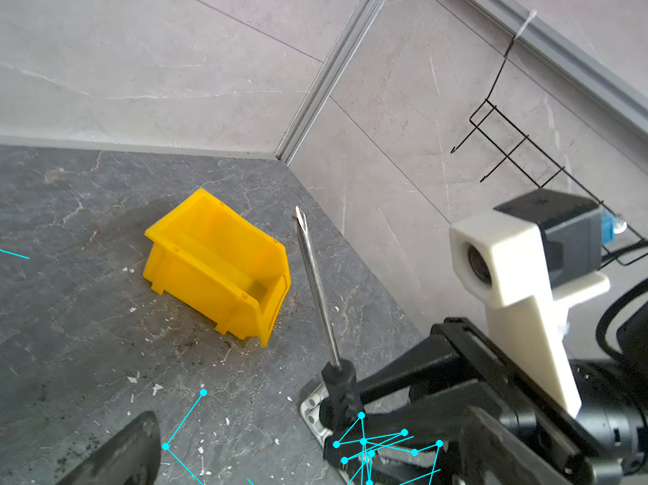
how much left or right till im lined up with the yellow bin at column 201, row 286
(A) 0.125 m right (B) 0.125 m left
(B) 0.125 m left

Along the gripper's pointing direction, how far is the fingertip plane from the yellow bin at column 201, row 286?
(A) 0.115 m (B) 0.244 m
(B) 0.244 m

